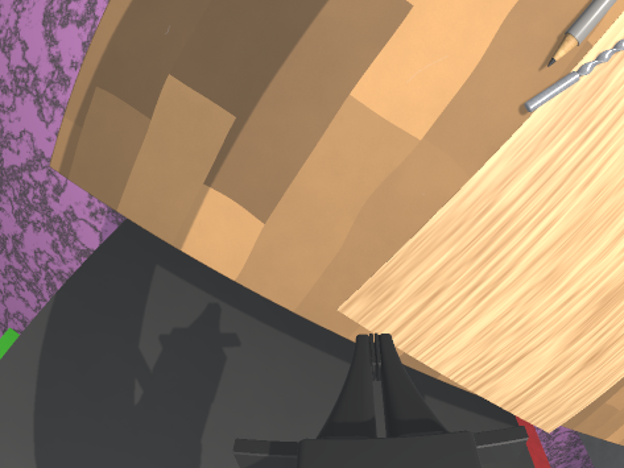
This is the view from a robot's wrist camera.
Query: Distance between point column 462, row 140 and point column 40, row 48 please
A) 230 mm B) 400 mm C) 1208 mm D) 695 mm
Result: C) 1208 mm
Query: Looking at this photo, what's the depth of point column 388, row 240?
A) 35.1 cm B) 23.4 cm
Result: B) 23.4 cm
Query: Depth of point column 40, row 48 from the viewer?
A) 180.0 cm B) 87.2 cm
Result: B) 87.2 cm
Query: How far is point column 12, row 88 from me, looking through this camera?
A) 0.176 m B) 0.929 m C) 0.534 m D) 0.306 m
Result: B) 0.929 m
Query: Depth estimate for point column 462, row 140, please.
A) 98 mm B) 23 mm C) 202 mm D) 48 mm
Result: C) 202 mm
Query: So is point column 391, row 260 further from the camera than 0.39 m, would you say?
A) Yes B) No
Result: B) No
